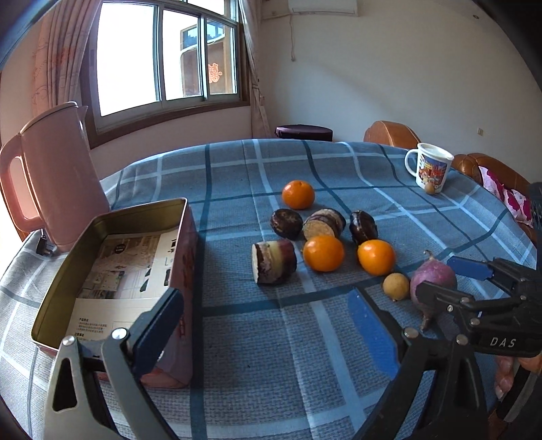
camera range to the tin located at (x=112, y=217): 0.228m
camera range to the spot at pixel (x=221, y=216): 0.288m
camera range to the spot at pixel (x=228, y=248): 0.233m
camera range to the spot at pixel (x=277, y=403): 0.102m
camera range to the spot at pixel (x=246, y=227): 0.265m
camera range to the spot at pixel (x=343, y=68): 1.704m
